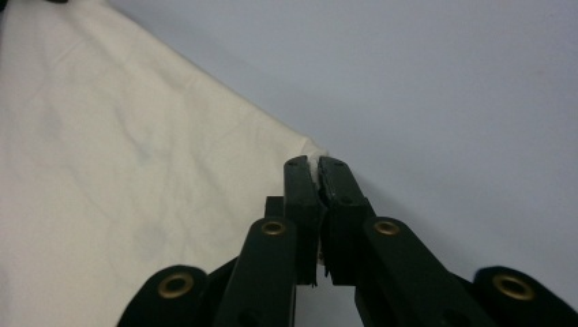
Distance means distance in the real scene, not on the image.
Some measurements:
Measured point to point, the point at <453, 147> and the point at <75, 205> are nine inches apart.
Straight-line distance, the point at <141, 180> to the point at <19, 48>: seven inches.
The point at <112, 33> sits ten inches from the camera.
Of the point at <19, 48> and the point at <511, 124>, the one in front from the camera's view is the point at <511, 124>.
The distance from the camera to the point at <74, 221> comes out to seven inches.
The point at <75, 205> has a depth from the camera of seven inches.
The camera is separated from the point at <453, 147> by seven inches.
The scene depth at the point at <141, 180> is seven inches.
